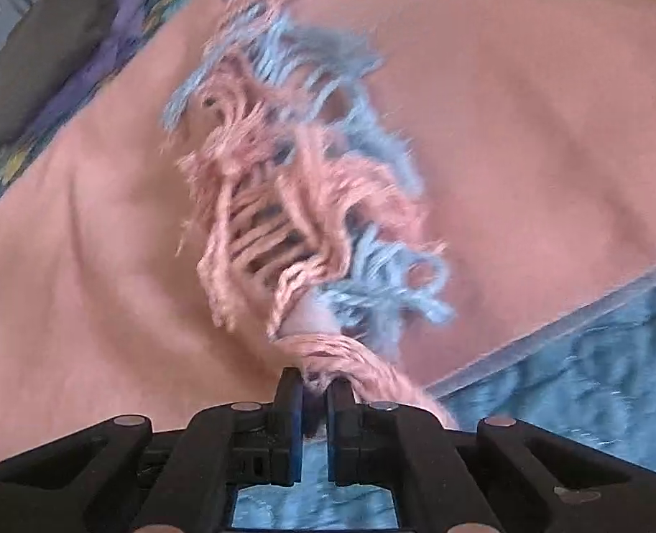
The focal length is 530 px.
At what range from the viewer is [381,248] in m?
0.17

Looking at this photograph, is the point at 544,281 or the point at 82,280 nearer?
the point at 544,281

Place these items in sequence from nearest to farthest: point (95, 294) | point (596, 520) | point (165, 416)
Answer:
point (596, 520) → point (165, 416) → point (95, 294)

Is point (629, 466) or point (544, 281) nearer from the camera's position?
point (629, 466)

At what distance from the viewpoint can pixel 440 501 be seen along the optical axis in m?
0.06

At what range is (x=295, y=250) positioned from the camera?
0.18m

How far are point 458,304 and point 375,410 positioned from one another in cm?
8.0

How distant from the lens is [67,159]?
13.71 inches

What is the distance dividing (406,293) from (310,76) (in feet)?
0.36

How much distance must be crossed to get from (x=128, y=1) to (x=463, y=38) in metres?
0.40

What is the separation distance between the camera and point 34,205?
35.9 centimetres

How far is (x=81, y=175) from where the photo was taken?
1.086 feet

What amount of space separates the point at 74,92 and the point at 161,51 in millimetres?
214

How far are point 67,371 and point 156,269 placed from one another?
0.278 feet

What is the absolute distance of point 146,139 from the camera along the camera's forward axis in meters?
0.30

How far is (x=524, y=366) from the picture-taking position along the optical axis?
6.56 inches

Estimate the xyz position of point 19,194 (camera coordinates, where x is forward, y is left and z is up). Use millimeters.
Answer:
(380, 251, 58)

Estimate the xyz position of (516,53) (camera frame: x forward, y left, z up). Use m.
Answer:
(0.190, -0.075, 0.084)

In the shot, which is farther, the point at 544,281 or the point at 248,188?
the point at 248,188

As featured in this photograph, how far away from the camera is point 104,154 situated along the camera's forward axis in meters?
0.32

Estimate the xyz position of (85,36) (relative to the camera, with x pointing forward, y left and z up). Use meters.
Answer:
(0.395, 0.209, 0.199)

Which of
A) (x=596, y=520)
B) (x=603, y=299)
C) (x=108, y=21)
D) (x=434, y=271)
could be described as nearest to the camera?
(x=596, y=520)

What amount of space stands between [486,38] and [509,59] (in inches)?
0.66
